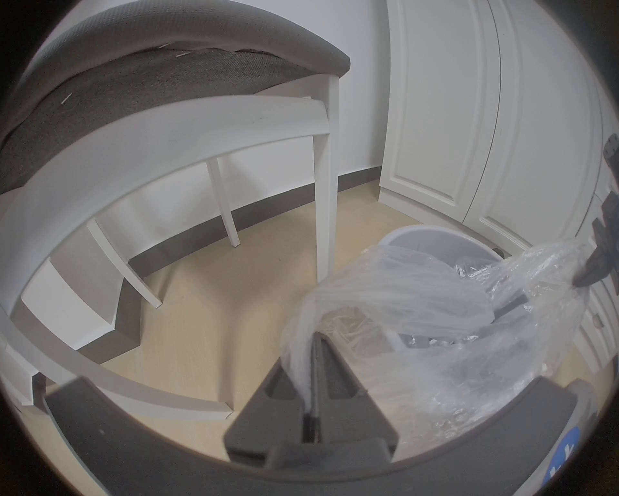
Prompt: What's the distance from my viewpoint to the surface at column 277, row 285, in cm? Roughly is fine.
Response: Around 44 cm

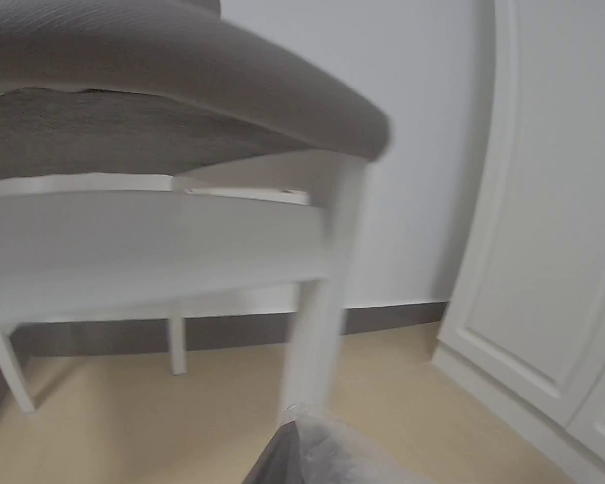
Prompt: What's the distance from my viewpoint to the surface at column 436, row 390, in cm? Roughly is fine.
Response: Around 53 cm

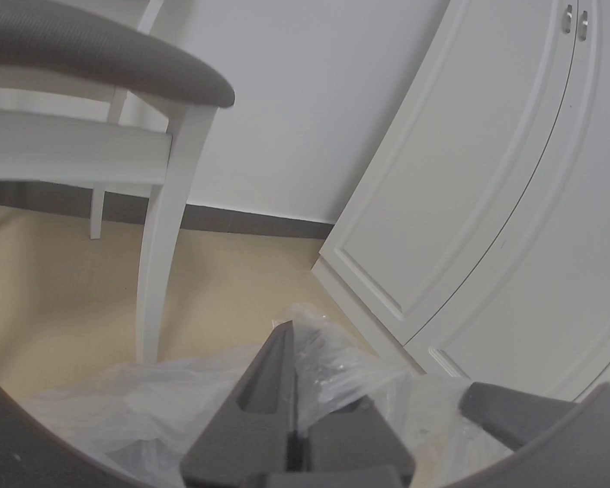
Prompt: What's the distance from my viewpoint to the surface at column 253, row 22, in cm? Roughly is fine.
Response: Around 38 cm

